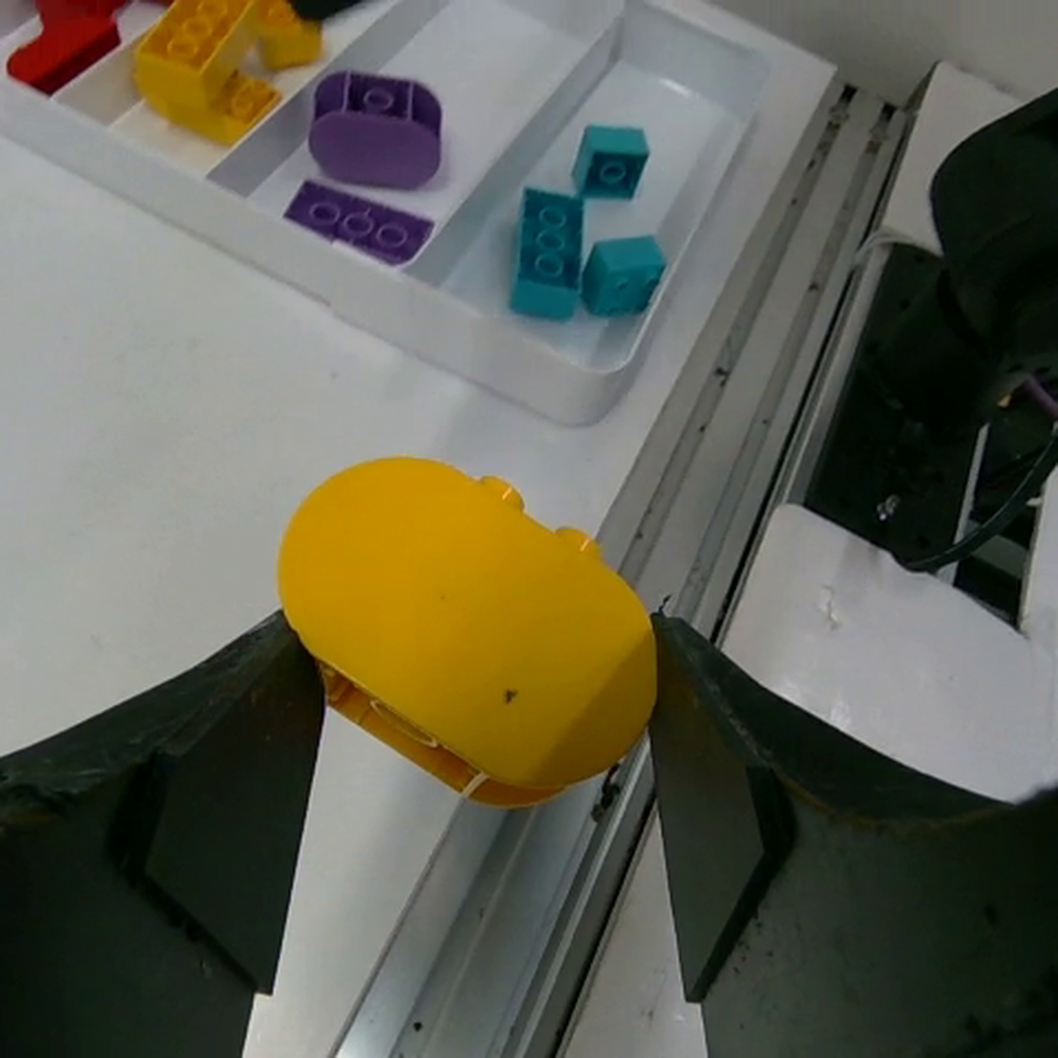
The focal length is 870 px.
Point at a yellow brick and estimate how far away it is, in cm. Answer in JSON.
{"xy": [195, 49], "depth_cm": 39.6}
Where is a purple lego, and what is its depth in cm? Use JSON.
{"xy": [375, 133], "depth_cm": 40.3}
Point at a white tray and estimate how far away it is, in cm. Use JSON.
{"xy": [523, 71], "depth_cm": 49.9}
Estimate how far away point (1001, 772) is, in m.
0.362
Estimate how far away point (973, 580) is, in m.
0.412
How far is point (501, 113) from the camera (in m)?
0.479
